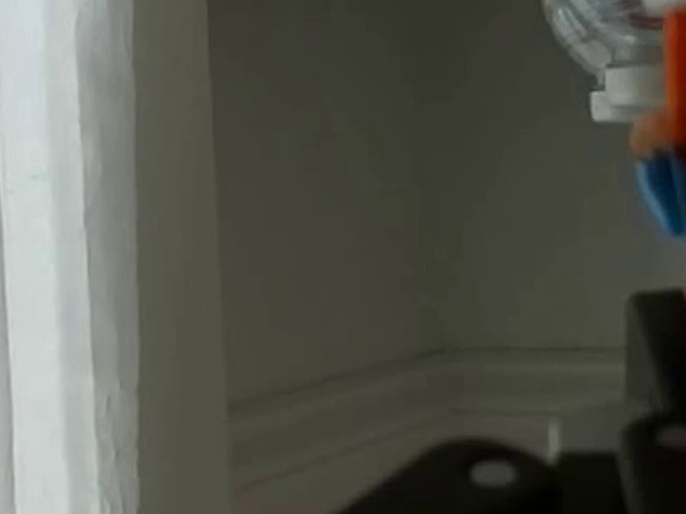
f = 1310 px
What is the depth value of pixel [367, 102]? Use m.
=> 1.27 meters
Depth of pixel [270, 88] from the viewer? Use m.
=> 1.14 meters
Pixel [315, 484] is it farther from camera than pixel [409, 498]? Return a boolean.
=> True
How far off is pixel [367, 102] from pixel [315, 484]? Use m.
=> 0.37 meters
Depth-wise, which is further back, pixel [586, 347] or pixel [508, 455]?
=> Pixel [586, 347]
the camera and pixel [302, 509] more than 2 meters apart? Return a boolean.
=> False
